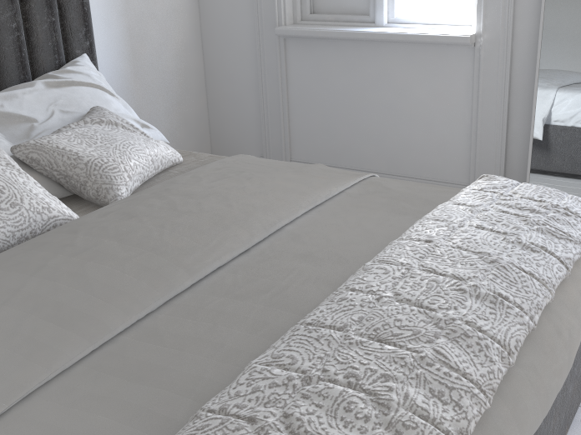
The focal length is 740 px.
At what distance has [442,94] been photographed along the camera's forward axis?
11.9ft

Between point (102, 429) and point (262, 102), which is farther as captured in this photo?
point (262, 102)

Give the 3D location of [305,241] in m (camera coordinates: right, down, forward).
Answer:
(0.04, 0.06, 1.87)

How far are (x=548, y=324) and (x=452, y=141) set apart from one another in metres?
2.24

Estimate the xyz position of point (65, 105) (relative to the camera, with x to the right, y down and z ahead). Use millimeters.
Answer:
(-800, -400, 2665)

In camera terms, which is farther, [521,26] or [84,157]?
[521,26]

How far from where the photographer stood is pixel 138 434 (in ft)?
3.95

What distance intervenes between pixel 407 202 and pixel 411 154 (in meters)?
1.74

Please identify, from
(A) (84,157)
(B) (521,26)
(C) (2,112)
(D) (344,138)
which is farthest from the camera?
(D) (344,138)

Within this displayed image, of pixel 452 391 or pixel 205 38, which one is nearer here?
pixel 452 391

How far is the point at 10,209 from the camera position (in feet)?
6.40

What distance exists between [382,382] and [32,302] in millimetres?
767

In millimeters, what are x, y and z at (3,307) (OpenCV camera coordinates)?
(-586, 185, 1543)

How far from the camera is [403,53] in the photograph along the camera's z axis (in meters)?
3.65

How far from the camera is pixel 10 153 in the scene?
2.27 metres

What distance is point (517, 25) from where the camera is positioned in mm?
3307

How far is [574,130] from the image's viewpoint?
3222 millimetres

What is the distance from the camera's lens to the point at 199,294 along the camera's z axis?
64.7 inches

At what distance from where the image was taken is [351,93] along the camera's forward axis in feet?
12.8

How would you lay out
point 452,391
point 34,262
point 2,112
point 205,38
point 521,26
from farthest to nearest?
point 205,38 > point 521,26 > point 2,112 > point 34,262 > point 452,391

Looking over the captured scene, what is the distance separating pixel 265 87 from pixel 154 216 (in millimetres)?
2368

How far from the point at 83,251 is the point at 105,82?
1.29m

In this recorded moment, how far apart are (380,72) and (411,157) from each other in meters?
0.46
